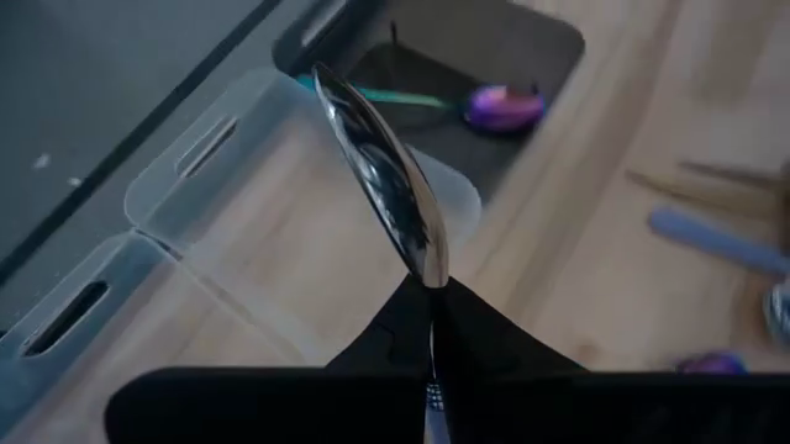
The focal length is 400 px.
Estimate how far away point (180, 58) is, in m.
0.393
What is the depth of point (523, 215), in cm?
30.9
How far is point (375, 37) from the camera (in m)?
0.381
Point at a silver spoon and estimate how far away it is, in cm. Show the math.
Position in the image: (383, 162)
Endpoints: (362, 186), (412, 157)
Size in the image = √((412 - 362)² + (186 - 157)²) = 58 px
True size ≈ 1.5 cm
Distance from the camera = focal length × true size / size in the image = 400 × 1.5 / 58 = 10.3 cm
